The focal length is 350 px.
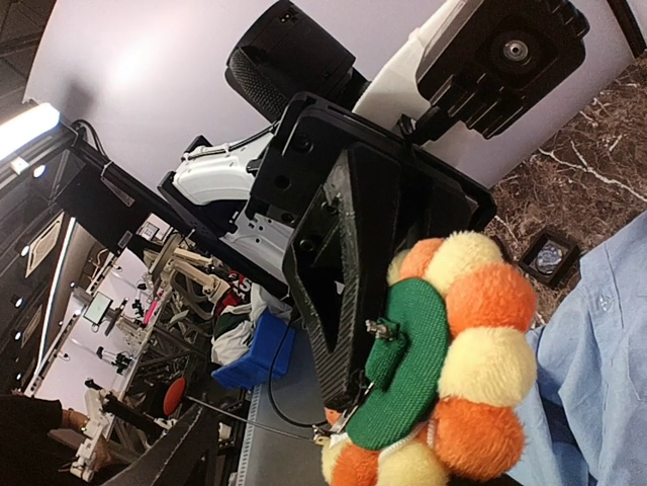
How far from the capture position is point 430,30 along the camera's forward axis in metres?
0.100

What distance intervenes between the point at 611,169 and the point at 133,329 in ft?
11.854

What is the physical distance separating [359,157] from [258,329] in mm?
742

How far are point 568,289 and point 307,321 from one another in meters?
0.419

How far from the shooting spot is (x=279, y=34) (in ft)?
0.536

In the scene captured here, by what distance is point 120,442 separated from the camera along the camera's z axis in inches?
102.92

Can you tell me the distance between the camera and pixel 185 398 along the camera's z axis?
2.417m

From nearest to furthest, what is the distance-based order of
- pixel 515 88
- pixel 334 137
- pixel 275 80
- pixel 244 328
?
pixel 515 88, pixel 334 137, pixel 275 80, pixel 244 328

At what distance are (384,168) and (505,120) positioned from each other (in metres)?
0.044

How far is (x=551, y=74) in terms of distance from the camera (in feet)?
0.250

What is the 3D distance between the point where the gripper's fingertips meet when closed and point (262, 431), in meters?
0.740

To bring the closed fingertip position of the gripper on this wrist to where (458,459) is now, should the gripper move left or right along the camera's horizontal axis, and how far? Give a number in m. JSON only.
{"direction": "right", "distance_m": 0.025}

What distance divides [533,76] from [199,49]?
606 millimetres

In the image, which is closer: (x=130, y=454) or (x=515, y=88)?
(x=515, y=88)

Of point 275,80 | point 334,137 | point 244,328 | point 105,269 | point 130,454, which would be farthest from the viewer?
point 105,269

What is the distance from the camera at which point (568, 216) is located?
42.2 centimetres

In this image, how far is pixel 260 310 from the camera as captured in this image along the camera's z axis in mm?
827

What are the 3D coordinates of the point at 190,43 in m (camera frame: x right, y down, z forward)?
(-0.222, -0.360, 0.526)

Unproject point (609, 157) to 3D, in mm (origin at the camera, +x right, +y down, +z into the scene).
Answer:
(464, -135, 396)

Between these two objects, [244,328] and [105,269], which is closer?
[244,328]

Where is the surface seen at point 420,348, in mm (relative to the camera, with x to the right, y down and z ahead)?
(22, 22, 67)

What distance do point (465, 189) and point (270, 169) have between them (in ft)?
0.282

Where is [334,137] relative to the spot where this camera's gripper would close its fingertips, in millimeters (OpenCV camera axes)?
(7, -89, 23)

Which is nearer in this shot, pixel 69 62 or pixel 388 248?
pixel 388 248

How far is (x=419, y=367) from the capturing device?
0.212 ft

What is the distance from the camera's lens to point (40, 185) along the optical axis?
3765mm

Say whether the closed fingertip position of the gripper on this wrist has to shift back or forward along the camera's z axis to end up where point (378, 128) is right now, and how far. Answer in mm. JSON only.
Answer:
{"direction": "forward", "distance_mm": 39}
